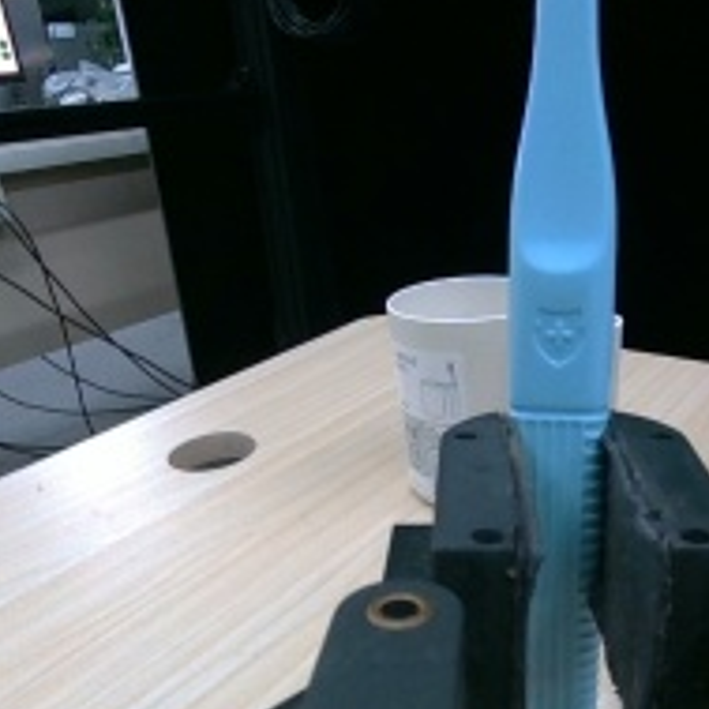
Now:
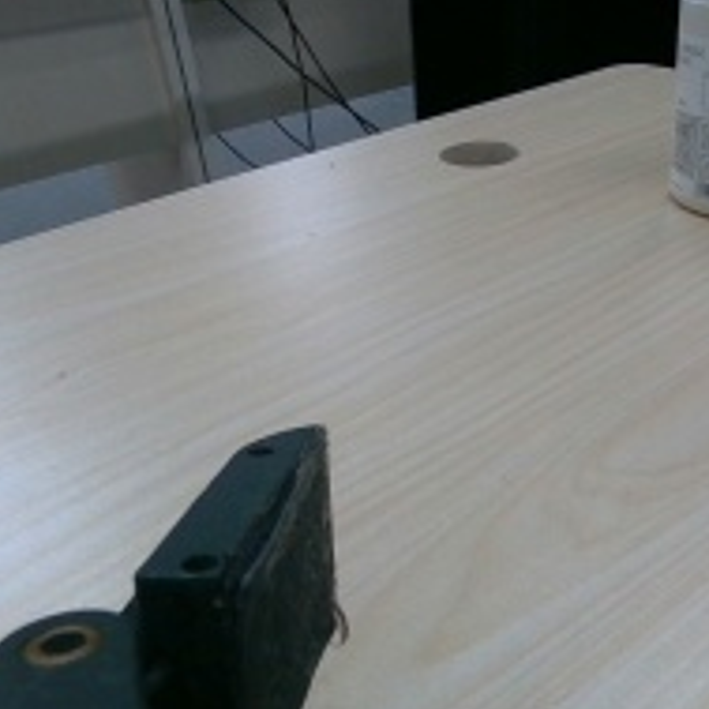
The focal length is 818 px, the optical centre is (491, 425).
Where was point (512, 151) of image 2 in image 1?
[248, 445]
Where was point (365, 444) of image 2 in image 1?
out of view
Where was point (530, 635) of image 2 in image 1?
out of view
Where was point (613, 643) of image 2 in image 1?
out of view
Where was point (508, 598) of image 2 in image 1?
out of view
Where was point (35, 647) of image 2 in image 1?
on the gripper
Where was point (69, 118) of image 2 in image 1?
out of view
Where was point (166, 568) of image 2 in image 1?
on the gripper
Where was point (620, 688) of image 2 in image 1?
out of view
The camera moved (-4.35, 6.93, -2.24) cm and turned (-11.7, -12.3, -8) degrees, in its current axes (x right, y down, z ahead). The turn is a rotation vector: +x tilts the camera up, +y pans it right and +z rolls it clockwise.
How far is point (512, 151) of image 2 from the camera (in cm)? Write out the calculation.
In image 1: (248, 445)
Lens distortion: small
With the camera's turn undone = (248, 445) rotated by (11.7, 12.3, 8) degrees = (439, 257)
Disparity in y = 257 - 151 = 106 px
Pixels from centre = 257 - 425 = -168 px
Depth = (focal length × move down - pixels from centre × move ahead) / disparity = (818 × 6.93 - (-168) × (-2.24)) / 106 = (5668.74 - 376.32) / 106 = 5292.42 / 106 = 49.9 cm
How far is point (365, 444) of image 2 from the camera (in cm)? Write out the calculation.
In image 1: out of view, so can't triangulate
Depth ≈ 26.4 cm
